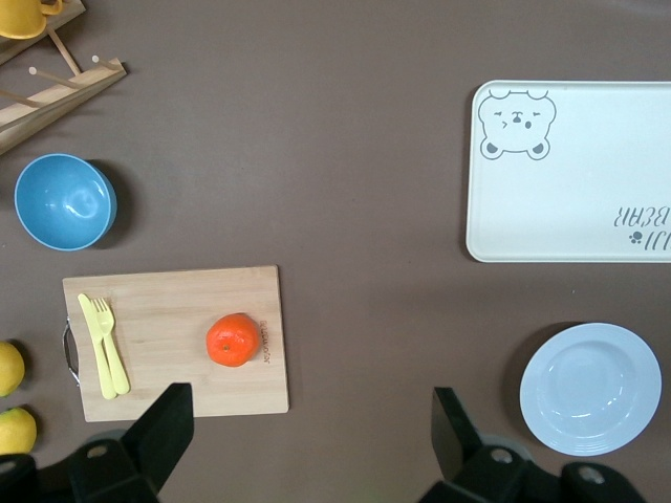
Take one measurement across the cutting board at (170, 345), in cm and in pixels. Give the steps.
Real span ≈ 32.4 cm
Opposite edges: (77, 351), (282, 338)
Apparent span = √((282 − 77)² + (351 − 338)²) = 205 px
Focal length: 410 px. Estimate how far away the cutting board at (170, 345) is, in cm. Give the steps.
Distance = focal length × real span ÷ apparent span = 410 × 32.4 ÷ 205 = 64.8 cm
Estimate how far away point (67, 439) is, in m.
0.665
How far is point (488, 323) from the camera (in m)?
0.645
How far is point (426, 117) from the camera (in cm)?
59.9
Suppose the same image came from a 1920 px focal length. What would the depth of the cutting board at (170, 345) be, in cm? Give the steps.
Distance = focal length × real span ÷ apparent span = 1920 × 32.4 ÷ 205 = 303.5 cm
